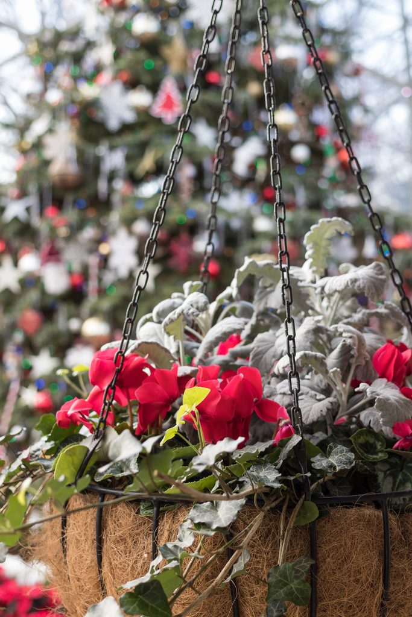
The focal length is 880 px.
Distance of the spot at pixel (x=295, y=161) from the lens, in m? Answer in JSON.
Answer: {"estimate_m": 2.23}
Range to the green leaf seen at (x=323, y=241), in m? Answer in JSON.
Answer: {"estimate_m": 0.75}
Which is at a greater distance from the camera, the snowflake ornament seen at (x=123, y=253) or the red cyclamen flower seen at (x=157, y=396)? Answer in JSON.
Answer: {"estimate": "snowflake ornament"}
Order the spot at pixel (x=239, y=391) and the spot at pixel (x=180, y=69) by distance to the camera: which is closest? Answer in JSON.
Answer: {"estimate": "spot at pixel (x=239, y=391)"}
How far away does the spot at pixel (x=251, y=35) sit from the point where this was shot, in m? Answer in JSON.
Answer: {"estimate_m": 2.21}
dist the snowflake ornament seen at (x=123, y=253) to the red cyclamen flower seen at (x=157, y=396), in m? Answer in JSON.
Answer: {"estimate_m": 1.41}
